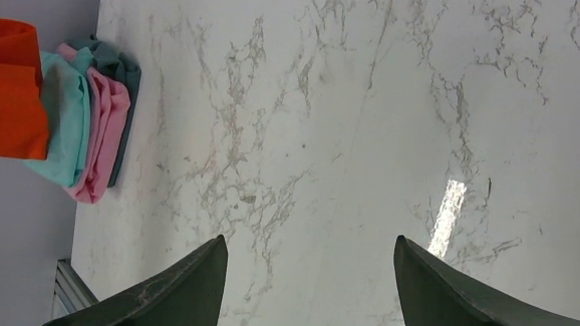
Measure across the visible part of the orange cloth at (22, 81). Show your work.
Real size ≈ 17.0 cm
Opposite edges: (22, 22), (22, 157)
Size in the image = 157 - 22 = 135 px
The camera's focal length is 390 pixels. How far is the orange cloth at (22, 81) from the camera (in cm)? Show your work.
Distance from the camera = focal length * real size / size in the image = 390 * 17.0 / 135 = 49.1 cm
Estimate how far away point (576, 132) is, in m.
0.22
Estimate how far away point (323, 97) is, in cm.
34.6
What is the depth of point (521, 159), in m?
0.24
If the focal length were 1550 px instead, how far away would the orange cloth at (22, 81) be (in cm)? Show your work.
Distance from the camera = focal length * real size / size in the image = 1550 * 17.0 / 135 = 195.2 cm
